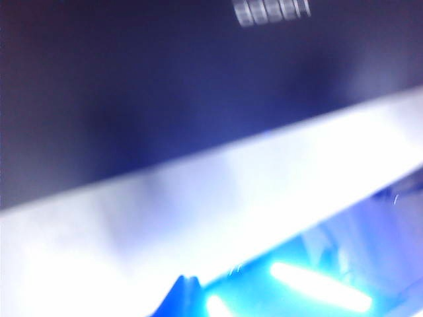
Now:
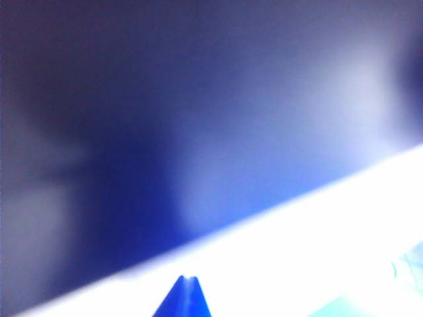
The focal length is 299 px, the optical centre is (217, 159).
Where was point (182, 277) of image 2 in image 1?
on the gripper
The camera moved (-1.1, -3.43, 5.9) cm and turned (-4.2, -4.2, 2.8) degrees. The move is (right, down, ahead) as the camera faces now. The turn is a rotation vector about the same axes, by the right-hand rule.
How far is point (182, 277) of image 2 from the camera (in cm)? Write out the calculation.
Same point in image 1: it moves with the camera, so can't triangulate
Estimated depth ≈ 9.2 cm
